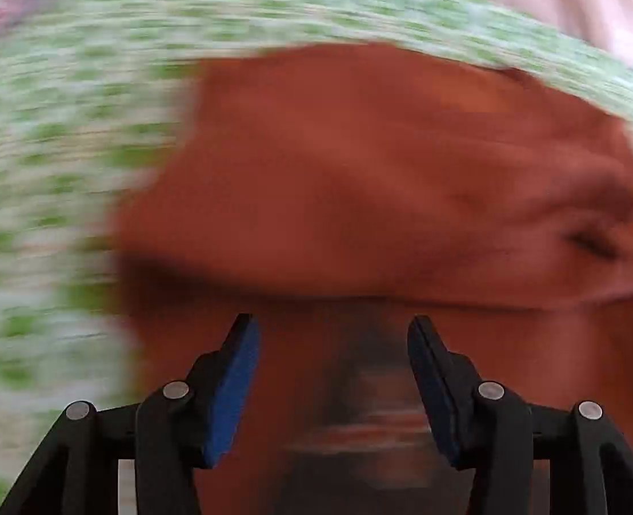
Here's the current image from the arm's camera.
- The point at (295,39) from the point at (186,402), distance, in centimeters? Roughly is fine. Return JSON.
- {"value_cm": 30}
- How much distance separates the camera from the point at (136,359), in centimeters? Roughly is fine. Return JSON.
- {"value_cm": 14}
- From this vantage point, how far off is the point at (295,39), in centimeters? Roughly is fine. Return JSON.
- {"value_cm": 27}
- Give me the range from the camera to the point at (69,170). (Unit: centimeters) Roughly is fine. Return JSON.
- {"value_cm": 18}
- How much distance separates the camera from the point at (424,360), in centimeters? Roughly is fine. Return JSON.
- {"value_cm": 9}
- how far away is the point at (186,402) from the camera in this shot
(Unit: centimeters) Roughly is fine. Return JSON.
- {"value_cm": 7}
- The point at (99,431) further away than the point at (313,276)? Return JSON.
- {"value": false}
- Compute the norm of the vector from the point at (99,431) to the point at (313,276). (Unit: centimeters) Roughly is fine. Return JSON.
- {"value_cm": 12}
